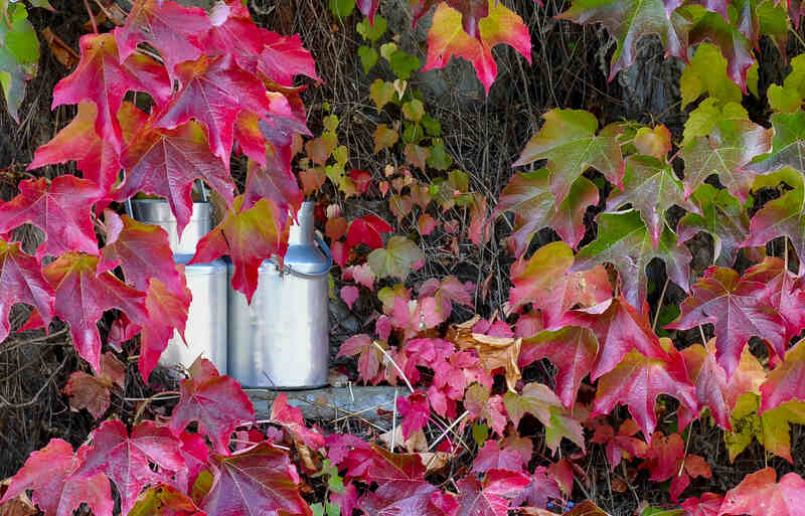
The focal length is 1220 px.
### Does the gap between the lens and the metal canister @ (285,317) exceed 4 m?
No

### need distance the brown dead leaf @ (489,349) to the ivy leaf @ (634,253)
Around 0.46 m.

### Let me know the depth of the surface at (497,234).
Depth: 2.08 m.

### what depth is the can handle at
It's roughly 1.82 m from the lens.

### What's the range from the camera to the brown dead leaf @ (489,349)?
Depth: 1.83 m.

